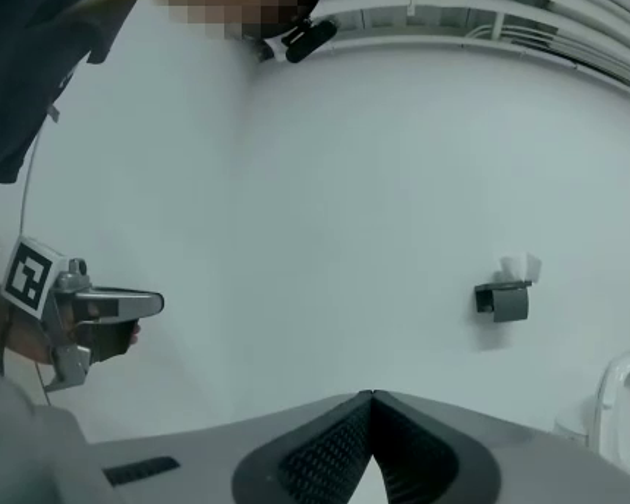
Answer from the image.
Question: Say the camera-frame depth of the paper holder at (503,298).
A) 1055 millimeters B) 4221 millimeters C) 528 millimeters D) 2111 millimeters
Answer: C)

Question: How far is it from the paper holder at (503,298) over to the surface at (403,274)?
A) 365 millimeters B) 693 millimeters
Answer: A)

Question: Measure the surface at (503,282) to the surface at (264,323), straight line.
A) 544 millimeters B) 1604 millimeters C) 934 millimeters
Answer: C)

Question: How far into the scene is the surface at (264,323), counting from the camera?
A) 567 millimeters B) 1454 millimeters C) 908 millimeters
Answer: C)

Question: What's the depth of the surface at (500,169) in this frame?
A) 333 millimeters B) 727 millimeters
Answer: B)

